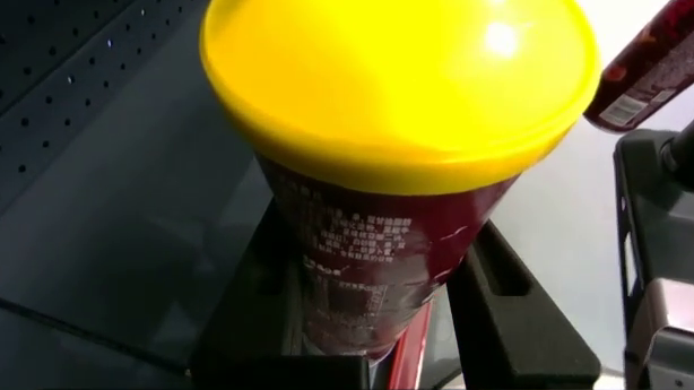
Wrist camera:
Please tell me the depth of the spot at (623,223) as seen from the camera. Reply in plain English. 0.434 m from the camera.
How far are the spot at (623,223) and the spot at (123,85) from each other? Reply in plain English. They're about 0.554 m apart.
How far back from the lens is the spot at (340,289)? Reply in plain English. Its depth is about 0.083 m.
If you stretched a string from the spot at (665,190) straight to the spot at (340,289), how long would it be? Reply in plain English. Close to 0.489 m.
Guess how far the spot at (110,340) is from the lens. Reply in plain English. Looks like 0.219 m.
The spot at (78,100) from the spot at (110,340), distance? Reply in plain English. Somewhere around 0.206 m.
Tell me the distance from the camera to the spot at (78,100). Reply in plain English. The spot at (78,100) sits about 0.308 m away.
